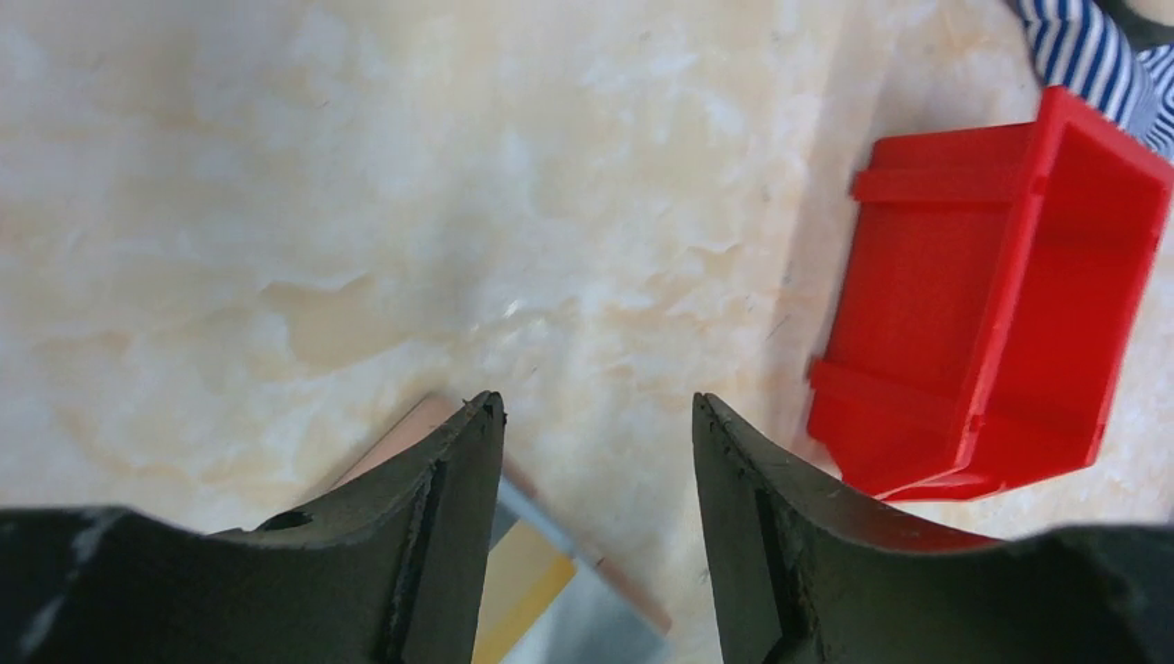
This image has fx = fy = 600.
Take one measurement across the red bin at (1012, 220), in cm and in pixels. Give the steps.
Actual size ~ 13.5 cm
Opposite edges: (848, 264), (1128, 329)
Apparent size = sqrt((1128 - 848)**2 + (329 - 264)**2) = 287 px
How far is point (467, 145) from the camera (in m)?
0.190
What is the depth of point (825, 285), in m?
0.281
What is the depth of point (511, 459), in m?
0.218
